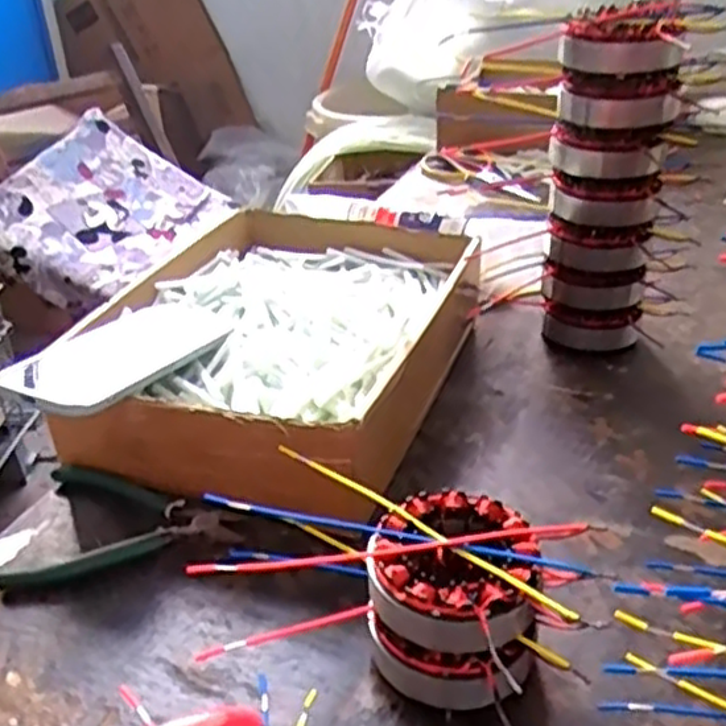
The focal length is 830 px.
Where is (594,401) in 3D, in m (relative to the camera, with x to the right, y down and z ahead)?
(0.183, 0.031, 0.657)

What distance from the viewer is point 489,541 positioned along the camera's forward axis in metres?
0.421

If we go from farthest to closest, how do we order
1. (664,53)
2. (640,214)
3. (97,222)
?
(97,222), (640,214), (664,53)

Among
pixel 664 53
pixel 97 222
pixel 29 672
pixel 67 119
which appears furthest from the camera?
pixel 67 119

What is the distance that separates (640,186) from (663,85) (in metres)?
0.077

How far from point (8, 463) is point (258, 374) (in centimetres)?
97.9

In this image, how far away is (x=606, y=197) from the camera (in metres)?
0.648

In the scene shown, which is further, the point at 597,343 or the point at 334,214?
the point at 334,214

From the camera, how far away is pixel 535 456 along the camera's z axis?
1.975ft

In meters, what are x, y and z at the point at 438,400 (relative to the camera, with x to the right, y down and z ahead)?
(0.061, 0.030, 0.667)

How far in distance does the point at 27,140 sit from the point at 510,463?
3.862 feet

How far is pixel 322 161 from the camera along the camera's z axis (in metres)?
1.471

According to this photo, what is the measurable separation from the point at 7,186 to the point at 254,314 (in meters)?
0.790

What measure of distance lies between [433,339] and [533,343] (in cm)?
17.1

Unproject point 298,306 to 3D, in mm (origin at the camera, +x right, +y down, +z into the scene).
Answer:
(-52, -46, 672)

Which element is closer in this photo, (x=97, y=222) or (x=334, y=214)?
(x=334, y=214)

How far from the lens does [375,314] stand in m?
0.662

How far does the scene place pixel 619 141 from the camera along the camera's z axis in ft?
2.034

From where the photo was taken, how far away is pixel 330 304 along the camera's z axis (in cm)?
67.4

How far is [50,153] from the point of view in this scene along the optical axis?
1340mm

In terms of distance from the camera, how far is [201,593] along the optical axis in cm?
49.8

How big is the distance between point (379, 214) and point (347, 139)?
29.16 inches

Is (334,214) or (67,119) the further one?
(67,119)
